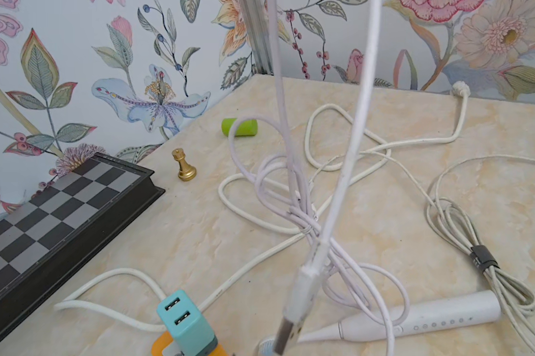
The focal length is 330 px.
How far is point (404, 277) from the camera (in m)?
0.33
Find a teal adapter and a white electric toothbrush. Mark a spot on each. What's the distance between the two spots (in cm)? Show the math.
Teal adapter: pixel (181, 316), depth ≈ 26.0 cm
White electric toothbrush: pixel (474, 308), depth ≈ 27.4 cm
Gap in the image plane ≈ 24.2 cm
Depth gap = 27.4 - 26.0 = 1.4 cm
Straight-line distance = sqrt(gap in the image plane^2 + depth gap^2) = sqrt(24.2^2 + 1.4^2) = 24.2 cm
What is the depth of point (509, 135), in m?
0.46
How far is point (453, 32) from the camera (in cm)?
57.2
